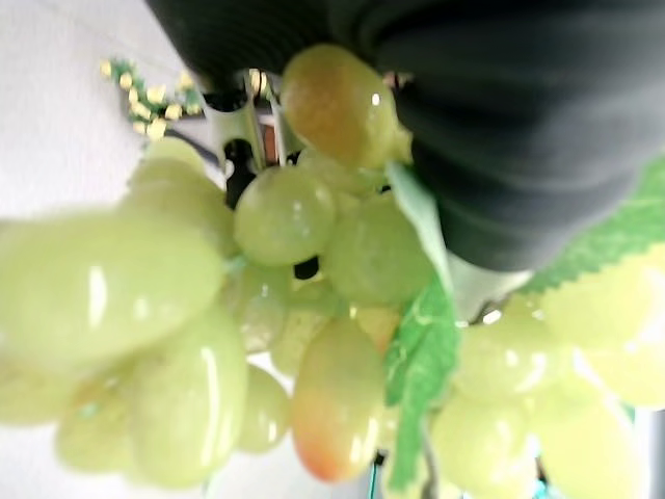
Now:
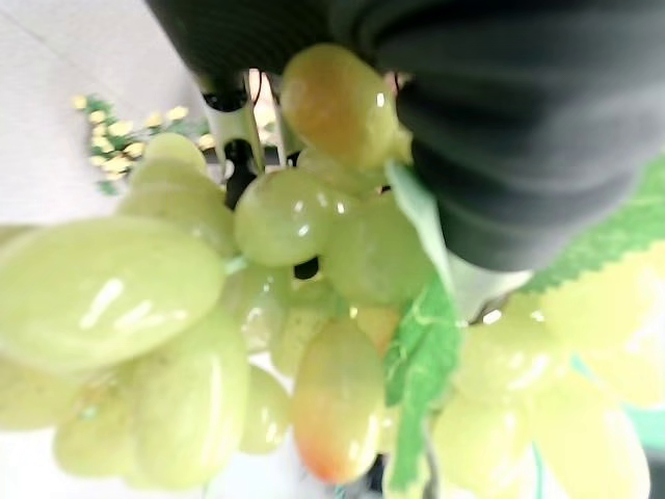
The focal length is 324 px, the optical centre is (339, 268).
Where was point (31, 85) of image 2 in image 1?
[61, 61]
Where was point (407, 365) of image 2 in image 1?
moved
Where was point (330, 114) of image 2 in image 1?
moved
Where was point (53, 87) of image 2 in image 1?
[80, 58]
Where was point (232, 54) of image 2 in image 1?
on the gripper
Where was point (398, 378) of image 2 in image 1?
moved
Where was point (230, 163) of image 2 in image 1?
on the gripper
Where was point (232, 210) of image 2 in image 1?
on the gripper
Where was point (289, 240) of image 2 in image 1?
moved
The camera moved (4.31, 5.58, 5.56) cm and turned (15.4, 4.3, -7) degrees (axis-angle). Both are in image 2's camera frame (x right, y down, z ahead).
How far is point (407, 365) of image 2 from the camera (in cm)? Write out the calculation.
Same point in image 1: it moved, so can't triangulate
Estimated depth ≈ 9.4 cm
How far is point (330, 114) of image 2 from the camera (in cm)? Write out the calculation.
Same point in image 1: it moved, so can't triangulate
Estimated depth ≈ 9.5 cm
